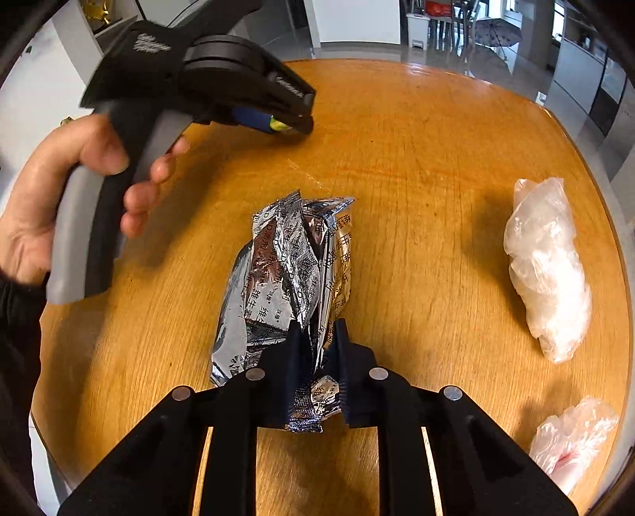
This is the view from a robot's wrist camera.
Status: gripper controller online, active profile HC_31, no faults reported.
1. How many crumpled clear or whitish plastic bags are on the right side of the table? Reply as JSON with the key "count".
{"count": 2}
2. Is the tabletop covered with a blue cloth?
No, it's bare
3. depth check: the wooden table at pixel (417, 167) vs the point at (435, 289), which is farther
Format: JSON
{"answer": "wooden table at pixel (417, 167)"}
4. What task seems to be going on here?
Picking up crumpled packaging from a table
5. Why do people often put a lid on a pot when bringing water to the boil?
A lid keeps heat and steam in, so the water boils sooner.
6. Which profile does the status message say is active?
HC_31
